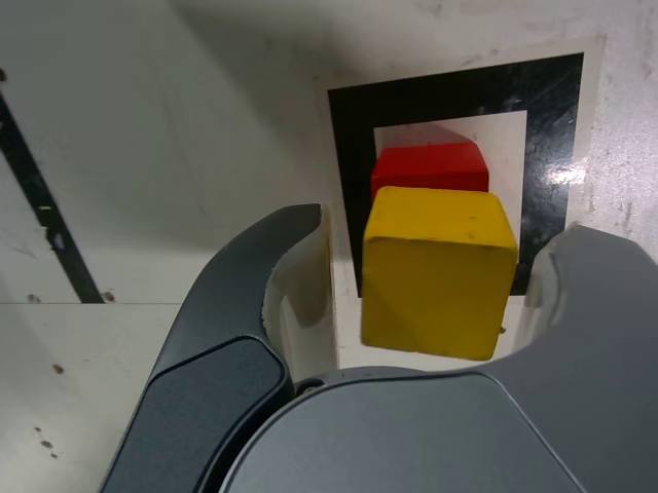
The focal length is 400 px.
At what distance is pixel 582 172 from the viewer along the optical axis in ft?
0.537

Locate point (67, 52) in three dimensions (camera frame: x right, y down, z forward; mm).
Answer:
(-123, -92, 188)

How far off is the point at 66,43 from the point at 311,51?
0.388ft

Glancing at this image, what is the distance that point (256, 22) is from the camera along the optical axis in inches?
6.46

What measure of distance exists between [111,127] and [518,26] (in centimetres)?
18.9

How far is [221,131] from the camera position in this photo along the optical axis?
190 mm

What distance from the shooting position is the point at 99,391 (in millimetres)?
312

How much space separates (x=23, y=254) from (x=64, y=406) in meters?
0.150

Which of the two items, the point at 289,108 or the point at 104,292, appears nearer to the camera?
the point at 289,108

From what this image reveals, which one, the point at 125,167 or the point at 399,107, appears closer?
the point at 399,107

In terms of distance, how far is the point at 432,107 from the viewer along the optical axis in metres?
0.165

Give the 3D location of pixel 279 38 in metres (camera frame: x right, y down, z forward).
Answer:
(-0.020, -0.086, 0.165)

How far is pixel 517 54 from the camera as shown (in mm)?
150

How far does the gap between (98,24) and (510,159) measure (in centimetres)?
19.1

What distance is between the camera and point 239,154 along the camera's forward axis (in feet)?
0.634

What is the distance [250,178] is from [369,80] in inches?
2.87

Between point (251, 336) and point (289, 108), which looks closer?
point (251, 336)

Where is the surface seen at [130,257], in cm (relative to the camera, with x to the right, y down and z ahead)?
(-11.7, 0.6, 23.9)

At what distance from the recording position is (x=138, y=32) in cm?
17.7

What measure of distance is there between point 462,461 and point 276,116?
0.161 meters

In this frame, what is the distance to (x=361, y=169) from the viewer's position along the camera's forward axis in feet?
0.602

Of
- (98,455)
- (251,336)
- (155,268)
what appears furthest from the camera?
(98,455)

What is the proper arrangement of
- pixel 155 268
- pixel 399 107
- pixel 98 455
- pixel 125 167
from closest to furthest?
pixel 399 107, pixel 125 167, pixel 155 268, pixel 98 455
